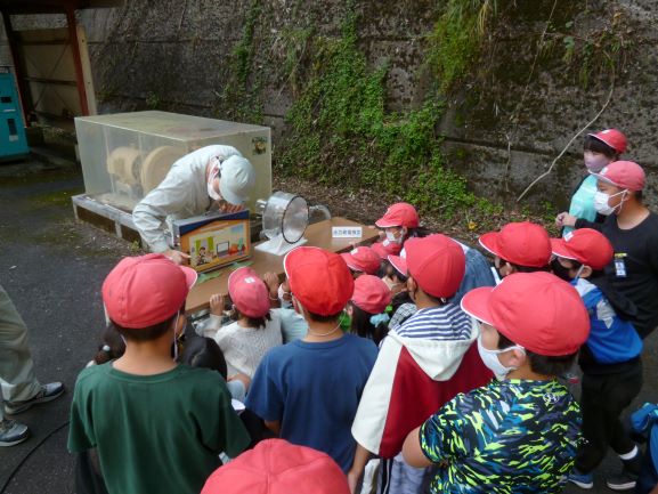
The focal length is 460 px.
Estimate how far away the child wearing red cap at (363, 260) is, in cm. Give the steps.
Edges: (343, 259), (381, 259)
Physical size ~ 24.4 cm
Size in pixels = 381 - 343 = 38 px
Distance from the camera = focal length * physical size / size in pixels = 460 * 24.4 / 38 = 295.4 cm
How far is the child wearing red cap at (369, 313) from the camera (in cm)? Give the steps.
Edges: (373, 275), (365, 338)
Physical size ~ 33.7 cm
Size in pixels = sqrt((373 - 365)**2 + (338 - 275)**2) = 64 px
Distance from the camera = focal length * physical size / size in pixels = 460 * 33.7 / 64 = 242.2 cm
